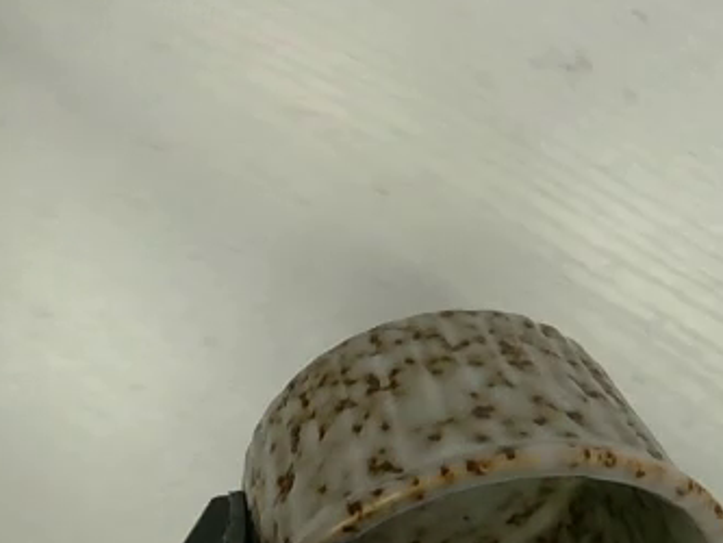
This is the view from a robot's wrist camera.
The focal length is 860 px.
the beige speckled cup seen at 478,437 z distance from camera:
10.3 cm
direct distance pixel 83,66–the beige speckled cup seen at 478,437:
18.9 cm
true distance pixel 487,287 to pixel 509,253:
1.0 cm
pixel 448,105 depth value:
23.1 cm
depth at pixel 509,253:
22.9 cm
